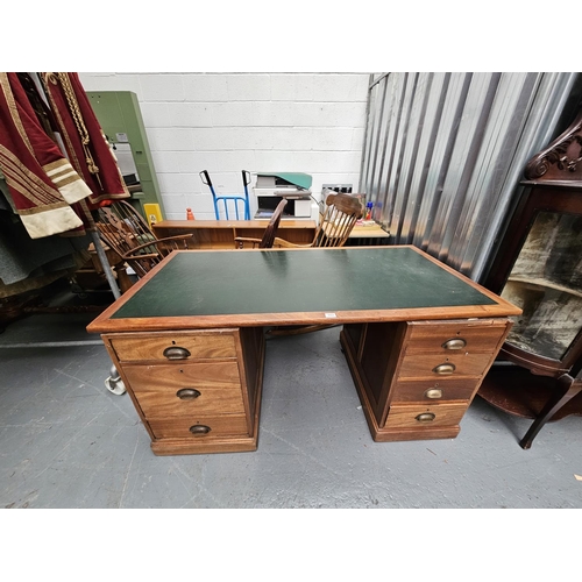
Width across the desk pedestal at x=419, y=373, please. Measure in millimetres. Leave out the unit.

444

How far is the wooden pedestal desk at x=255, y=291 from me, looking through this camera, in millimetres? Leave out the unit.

943

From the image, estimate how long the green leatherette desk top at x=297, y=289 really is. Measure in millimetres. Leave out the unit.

1481

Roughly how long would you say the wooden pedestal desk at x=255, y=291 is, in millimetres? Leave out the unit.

1452

